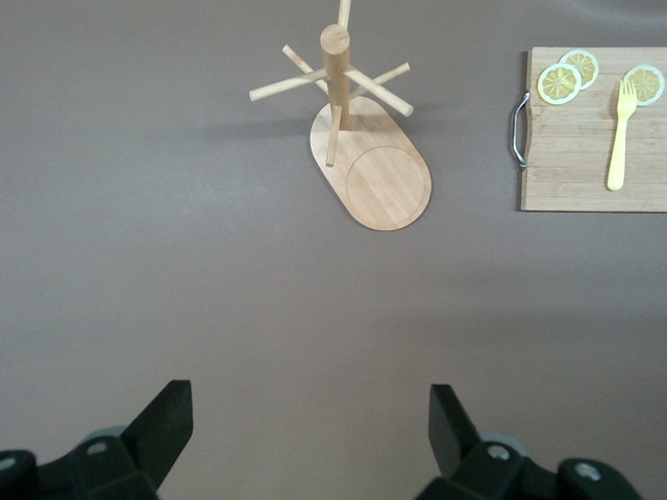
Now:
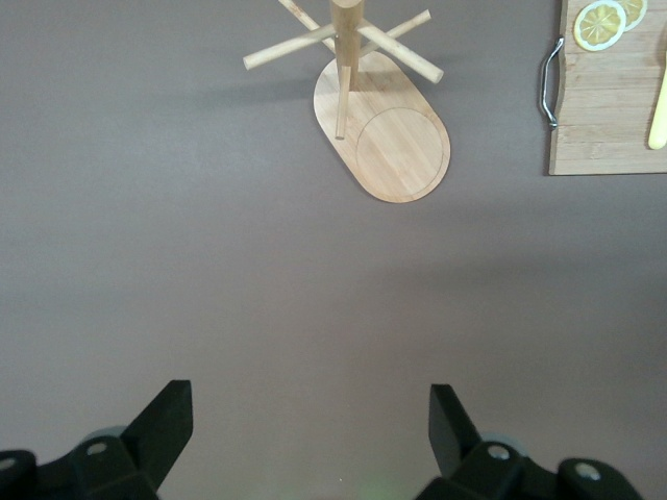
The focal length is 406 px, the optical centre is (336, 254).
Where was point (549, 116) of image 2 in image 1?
[519, 158]
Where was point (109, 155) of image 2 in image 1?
[123, 179]
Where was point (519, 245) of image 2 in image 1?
[495, 274]
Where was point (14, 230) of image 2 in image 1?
[26, 244]
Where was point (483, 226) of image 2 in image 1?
[461, 255]
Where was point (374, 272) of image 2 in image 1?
[360, 295]
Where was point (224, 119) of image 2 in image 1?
[229, 150]
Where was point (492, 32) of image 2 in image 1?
[468, 85]
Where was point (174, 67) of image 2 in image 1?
[188, 104]
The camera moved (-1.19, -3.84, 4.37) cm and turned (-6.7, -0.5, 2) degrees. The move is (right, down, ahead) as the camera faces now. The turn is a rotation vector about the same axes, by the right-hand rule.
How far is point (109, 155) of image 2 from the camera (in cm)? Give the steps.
Match in image 1: (123, 179)
Lens distortion: small
With the camera's turn undone = (123, 179) rotated by (6.7, 0.5, -2) degrees = (118, 137)
Parallax in y = 137 - 155 = -18 px
Pixels from centre = 137 - 254 = -117 px
Depth = (focal length × move down - pixels from centre × move ahead) / parallax = (406 × (-3.84) - (-117) × 4.37) / (-18) = (-1559.04 - (-511.29)) / (-18) = -1047.75 / (-18) = 58.2 cm
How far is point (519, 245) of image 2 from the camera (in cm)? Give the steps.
Match in image 1: (495, 274)
Lens distortion: small
With the camera's turn undone = (495, 274) rotated by (6.7, 0.5, -2) degrees = (499, 221)
Parallax in y = 221 - 245 = -24 px
Pixels from centre = 221 - 254 = -33 px
Depth = (focal length × move down - pixels from centre × move ahead) / parallax = (406 × (-3.84) - (-33) × 4.37) / (-24) = (-1559.04 - (-144.21)) / (-24) = -1414.83 / (-24) = 59.0 cm
